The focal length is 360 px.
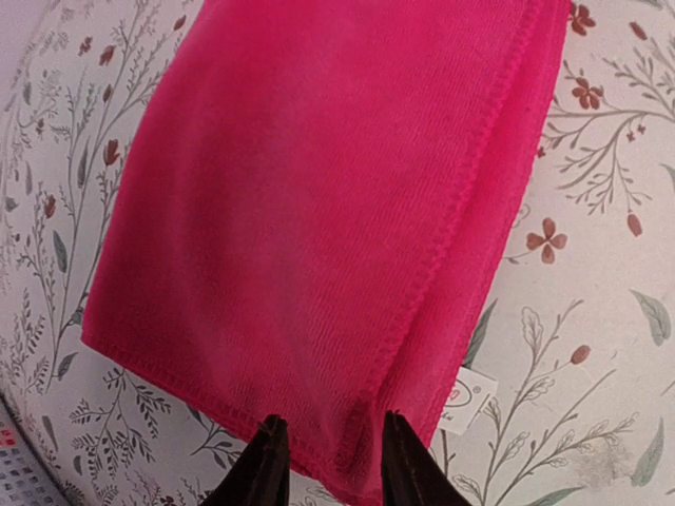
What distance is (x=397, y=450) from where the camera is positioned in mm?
74

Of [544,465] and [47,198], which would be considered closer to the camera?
[544,465]

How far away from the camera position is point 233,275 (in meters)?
0.12

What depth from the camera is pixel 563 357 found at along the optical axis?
4.05 inches

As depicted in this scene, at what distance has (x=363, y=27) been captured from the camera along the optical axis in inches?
4.23

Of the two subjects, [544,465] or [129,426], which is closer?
[544,465]

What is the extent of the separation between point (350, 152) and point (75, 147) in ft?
0.61

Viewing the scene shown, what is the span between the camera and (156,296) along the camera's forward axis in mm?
128

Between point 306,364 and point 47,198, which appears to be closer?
point 306,364

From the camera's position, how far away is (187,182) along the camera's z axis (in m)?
0.12

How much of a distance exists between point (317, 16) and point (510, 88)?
7.2 centimetres

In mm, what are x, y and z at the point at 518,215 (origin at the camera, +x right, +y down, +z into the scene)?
(62, -11, 109)

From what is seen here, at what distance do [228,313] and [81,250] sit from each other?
0.12 metres

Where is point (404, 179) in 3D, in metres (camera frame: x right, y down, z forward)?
(0.021, -0.020, 0.103)

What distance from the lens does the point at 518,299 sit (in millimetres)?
109

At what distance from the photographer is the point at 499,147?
0.329ft

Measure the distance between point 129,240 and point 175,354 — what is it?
4.9 cm

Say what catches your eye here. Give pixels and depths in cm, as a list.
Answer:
- small white label (464,392): 11.3 cm
